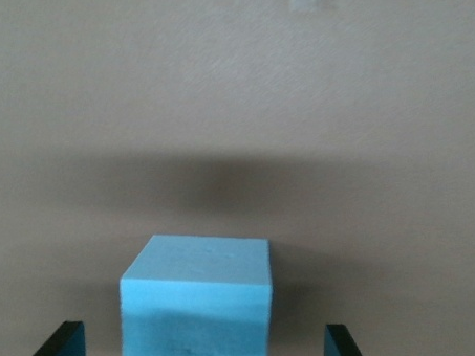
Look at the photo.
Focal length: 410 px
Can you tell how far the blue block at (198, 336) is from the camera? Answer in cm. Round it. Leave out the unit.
16

